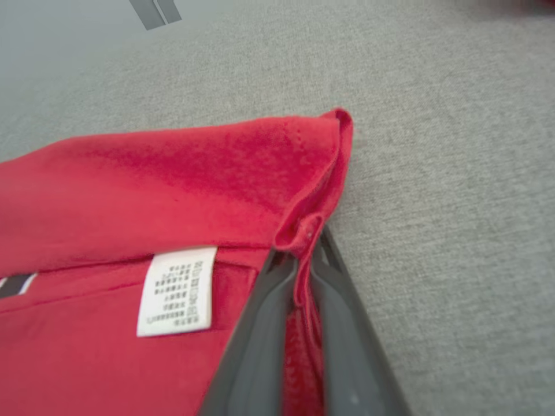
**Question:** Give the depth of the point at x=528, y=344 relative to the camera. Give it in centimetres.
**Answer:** 7

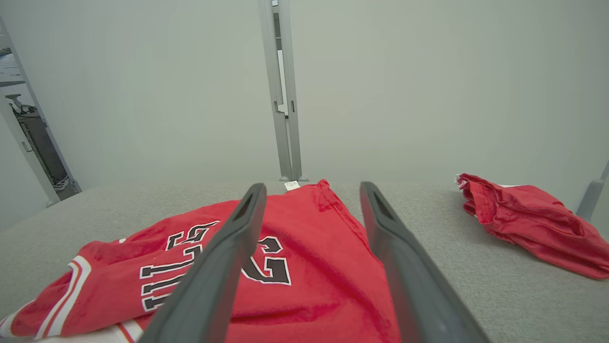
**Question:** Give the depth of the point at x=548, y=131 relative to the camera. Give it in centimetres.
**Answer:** 65

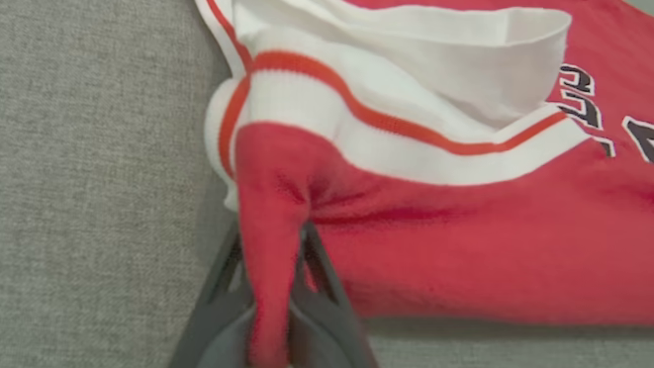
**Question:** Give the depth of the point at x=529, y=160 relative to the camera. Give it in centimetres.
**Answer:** 19

